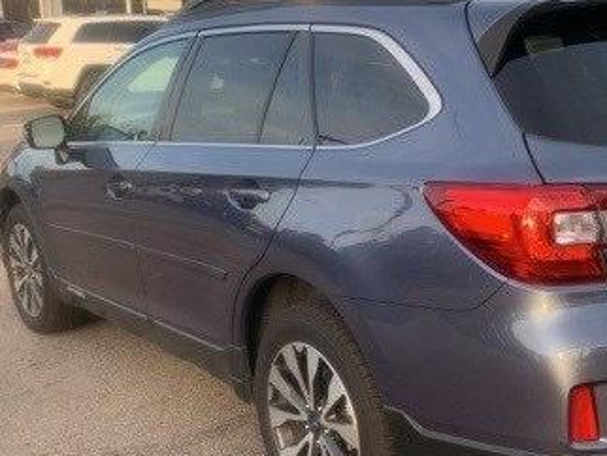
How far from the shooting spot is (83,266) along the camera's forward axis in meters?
4.57

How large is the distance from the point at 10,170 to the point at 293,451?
288 cm

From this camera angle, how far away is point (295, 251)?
2.94m

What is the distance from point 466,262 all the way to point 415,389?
1.34 ft

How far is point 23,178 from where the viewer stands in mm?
5171

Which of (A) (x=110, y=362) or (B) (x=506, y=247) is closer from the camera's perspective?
(B) (x=506, y=247)

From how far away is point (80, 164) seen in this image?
4.53 m

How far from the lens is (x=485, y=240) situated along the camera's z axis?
238cm

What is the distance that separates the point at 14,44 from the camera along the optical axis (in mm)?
19485

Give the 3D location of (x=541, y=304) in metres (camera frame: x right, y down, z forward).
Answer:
(0.59, 0.19, 2.28)

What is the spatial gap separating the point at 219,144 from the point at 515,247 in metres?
1.53

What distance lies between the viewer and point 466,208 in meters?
2.42

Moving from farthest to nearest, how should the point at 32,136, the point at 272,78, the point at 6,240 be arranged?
the point at 6,240
the point at 32,136
the point at 272,78

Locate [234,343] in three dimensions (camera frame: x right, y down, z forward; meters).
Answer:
(-0.25, 0.42, 3.40)

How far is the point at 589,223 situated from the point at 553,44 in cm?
64

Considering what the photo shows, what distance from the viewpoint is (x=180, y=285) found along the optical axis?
3699 mm

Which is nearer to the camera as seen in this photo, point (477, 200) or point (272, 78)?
point (477, 200)

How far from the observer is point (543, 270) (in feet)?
7.52

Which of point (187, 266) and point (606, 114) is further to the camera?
point (187, 266)

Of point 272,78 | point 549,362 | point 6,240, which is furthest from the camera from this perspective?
point 6,240

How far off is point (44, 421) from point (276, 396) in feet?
4.68

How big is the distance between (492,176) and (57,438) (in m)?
2.43

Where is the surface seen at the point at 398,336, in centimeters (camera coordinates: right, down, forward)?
(26, 30, 257)
